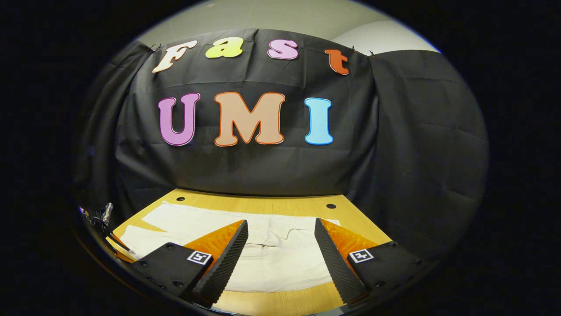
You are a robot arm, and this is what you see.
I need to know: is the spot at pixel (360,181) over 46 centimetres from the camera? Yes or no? yes
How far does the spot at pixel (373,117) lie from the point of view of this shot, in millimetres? approx. 701 millimetres
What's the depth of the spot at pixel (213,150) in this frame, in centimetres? approx. 62.5 centimetres
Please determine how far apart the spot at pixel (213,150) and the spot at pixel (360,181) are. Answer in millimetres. approx. 869 millimetres
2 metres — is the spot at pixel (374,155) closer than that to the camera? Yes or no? yes
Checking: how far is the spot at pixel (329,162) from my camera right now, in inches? approx. 28.0 inches
